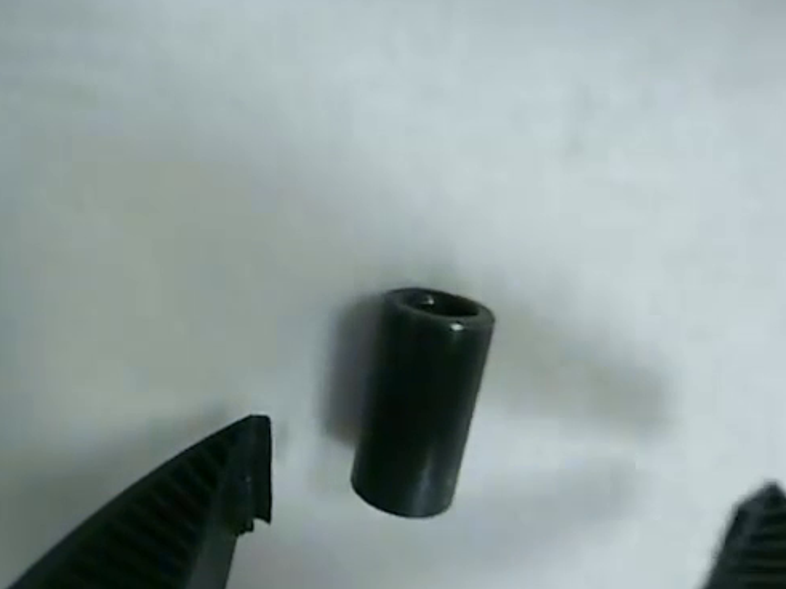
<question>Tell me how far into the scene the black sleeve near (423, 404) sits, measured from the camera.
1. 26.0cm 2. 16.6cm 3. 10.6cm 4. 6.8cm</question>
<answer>3</answer>
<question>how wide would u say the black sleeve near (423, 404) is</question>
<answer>1.6cm</answer>
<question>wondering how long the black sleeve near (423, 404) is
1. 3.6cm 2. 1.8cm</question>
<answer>1</answer>
